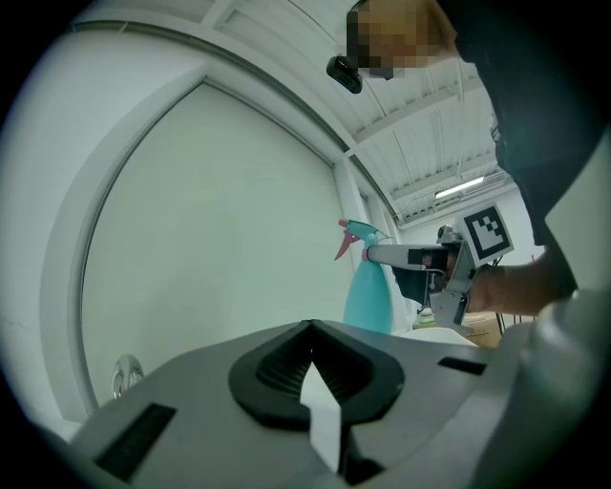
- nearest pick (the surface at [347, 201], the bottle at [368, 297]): The bottle at [368, 297].
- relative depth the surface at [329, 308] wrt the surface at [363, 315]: 0.65m.
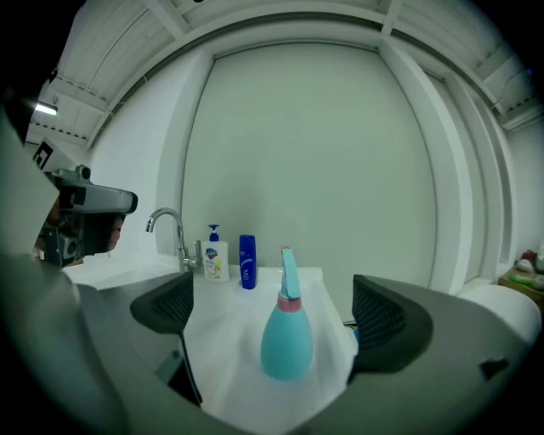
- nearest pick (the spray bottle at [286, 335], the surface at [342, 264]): The spray bottle at [286, 335].
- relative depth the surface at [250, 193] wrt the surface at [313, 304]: 0.30m.
